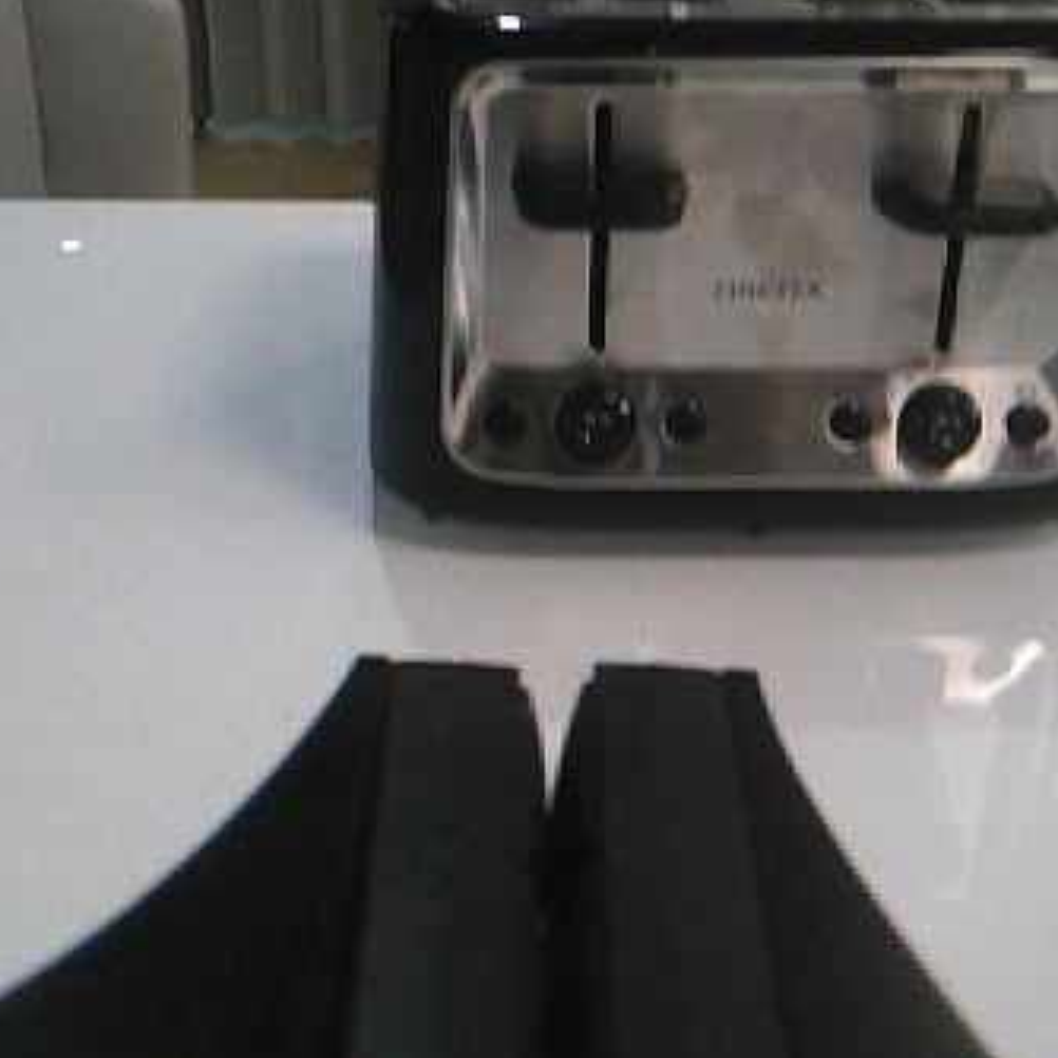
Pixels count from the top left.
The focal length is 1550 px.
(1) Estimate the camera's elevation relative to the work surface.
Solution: approx. 253mm
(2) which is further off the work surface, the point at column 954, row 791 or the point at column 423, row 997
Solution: the point at column 423, row 997
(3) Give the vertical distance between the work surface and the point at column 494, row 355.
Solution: approx. 68mm
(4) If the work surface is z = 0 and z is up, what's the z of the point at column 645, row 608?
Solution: approx. 0mm
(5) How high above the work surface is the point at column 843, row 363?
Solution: approx. 66mm
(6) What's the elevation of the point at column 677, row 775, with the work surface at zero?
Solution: approx. 191mm
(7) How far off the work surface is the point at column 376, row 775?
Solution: approx. 192mm
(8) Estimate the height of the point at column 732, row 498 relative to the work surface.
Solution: approx. 22mm
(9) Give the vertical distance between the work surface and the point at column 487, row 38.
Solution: approx. 170mm
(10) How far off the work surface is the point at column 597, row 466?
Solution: approx. 34mm
